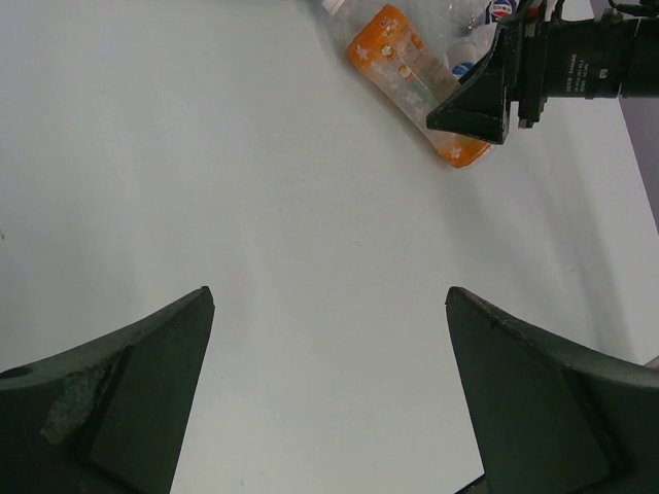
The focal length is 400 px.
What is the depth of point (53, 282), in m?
0.261
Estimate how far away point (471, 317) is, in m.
0.123
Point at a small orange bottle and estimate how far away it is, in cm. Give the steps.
Pixel: (387, 50)
Opposite edges: (385, 92), (431, 54)
Size in the image = sqrt((431 - 385)^2 + (92 - 54)^2) = 60 px
True size: about 5.5 cm
Distance from the camera = focal length * true size / size in the image = 400 * 5.5 / 60 = 36.7 cm
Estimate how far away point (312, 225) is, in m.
0.360
